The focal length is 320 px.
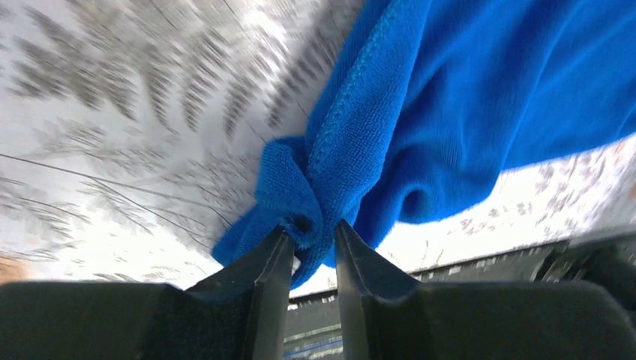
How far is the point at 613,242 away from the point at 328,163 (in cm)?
46.5

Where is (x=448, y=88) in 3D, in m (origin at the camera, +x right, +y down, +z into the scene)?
(0.073, -0.054, 0.182)

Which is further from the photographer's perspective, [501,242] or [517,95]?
[501,242]

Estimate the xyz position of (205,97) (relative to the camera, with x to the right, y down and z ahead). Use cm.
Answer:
(-5.2, -3.9, 14.7)

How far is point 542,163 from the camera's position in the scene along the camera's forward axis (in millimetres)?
271

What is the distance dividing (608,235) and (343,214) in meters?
0.445

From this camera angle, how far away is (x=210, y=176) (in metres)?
0.168

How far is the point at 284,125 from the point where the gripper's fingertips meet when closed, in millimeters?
55

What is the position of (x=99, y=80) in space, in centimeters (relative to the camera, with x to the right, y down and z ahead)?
(-8.9, -4.1, 12.9)

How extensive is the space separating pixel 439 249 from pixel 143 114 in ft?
0.806

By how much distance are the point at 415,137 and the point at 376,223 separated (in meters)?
0.052

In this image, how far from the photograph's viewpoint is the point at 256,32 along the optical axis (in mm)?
141

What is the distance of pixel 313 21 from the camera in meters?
0.147

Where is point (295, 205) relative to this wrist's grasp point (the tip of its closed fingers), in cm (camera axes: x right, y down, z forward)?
(-0.8, -1.0, -1.6)

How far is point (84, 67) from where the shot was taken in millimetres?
125

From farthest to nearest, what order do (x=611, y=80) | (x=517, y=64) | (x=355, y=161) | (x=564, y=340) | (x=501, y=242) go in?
(x=501, y=242)
(x=611, y=80)
(x=517, y=64)
(x=355, y=161)
(x=564, y=340)

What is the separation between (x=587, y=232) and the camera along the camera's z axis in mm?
377

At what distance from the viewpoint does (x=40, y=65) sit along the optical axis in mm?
120

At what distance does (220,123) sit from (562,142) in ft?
0.843

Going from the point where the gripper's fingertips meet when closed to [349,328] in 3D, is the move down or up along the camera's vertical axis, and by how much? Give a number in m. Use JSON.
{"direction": "down", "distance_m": 0.020}

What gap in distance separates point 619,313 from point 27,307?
0.198ft

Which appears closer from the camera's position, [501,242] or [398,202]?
[398,202]

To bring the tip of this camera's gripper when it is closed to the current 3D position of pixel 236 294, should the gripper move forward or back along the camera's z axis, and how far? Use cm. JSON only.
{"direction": "back", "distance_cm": 8.6}

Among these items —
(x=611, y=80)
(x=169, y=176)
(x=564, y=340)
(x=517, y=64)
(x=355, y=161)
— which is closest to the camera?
(x=564, y=340)

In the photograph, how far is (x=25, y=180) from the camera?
0.138m

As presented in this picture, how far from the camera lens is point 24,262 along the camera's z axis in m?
0.156

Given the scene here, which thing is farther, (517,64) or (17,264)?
(517,64)
